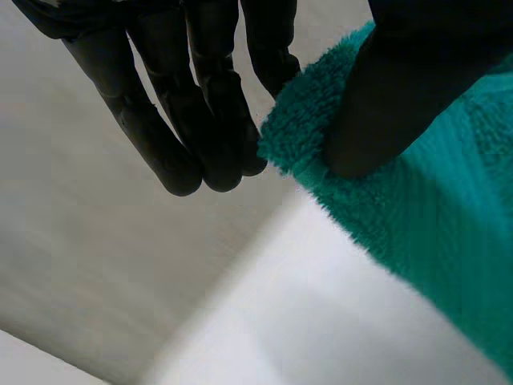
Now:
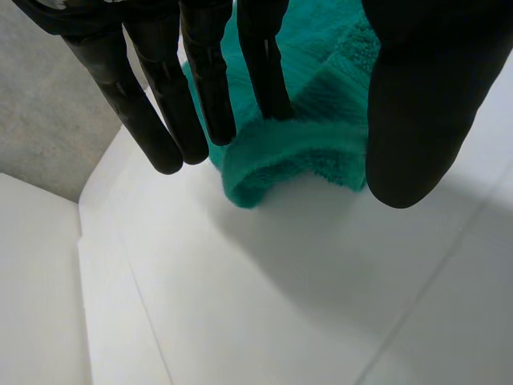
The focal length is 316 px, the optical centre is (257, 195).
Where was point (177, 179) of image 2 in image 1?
out of view
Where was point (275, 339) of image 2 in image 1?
out of view
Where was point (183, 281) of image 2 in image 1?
out of view
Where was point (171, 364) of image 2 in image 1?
out of view
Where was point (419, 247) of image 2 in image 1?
out of view
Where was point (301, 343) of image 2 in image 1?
out of view
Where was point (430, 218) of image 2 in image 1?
out of view
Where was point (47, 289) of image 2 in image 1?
out of view
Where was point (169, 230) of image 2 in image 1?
out of view
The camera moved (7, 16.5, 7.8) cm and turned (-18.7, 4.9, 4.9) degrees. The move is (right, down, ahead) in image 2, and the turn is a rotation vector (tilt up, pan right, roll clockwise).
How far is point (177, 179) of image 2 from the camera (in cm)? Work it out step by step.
Match in image 1: out of view, so can't triangulate
Depth: about 28.7 cm
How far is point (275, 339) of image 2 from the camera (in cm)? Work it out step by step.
Match in image 1: out of view, so can't triangulate
Depth: about 14.2 cm
